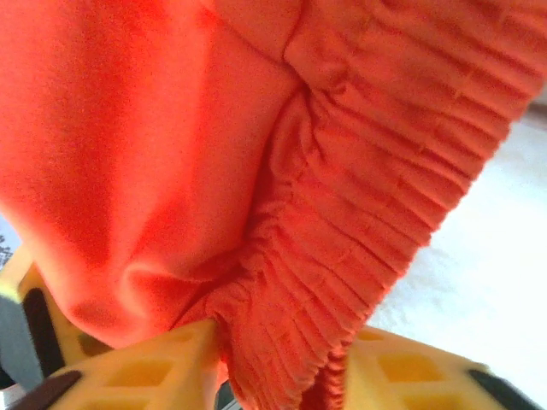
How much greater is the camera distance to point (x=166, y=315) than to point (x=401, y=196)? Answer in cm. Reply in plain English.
The gap is 3.0 centimeters.

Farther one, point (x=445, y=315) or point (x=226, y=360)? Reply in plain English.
Point (x=445, y=315), by depth.

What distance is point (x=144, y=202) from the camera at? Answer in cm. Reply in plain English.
About 8.9 centimeters from the camera.

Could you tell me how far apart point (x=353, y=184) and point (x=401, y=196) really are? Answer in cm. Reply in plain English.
Around 0.9 centimeters.

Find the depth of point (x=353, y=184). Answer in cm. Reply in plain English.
6.6 centimeters from the camera.

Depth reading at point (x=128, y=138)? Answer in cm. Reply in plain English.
Maybe 8.4 centimeters.

